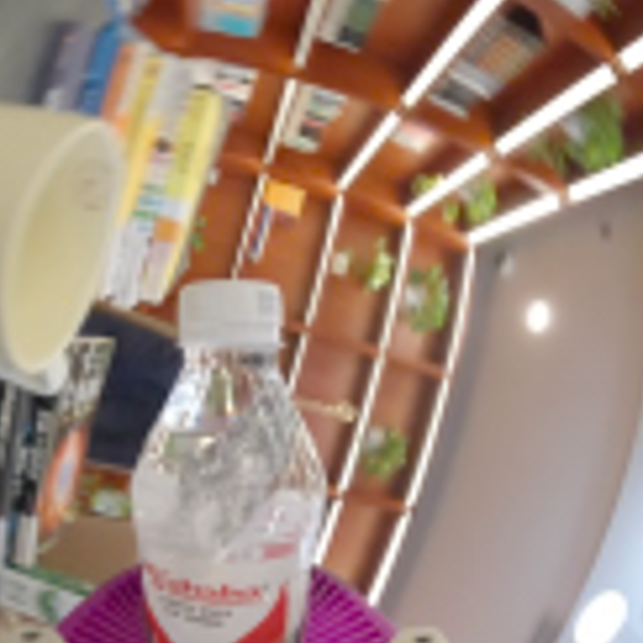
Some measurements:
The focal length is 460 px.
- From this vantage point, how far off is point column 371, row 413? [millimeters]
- 2600 mm
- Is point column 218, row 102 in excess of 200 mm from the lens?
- yes
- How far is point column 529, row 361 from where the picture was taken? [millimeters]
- 2206 mm
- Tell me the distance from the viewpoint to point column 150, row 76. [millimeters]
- 297 mm
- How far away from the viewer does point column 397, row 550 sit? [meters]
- 2.468 m
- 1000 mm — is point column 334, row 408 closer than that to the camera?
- no
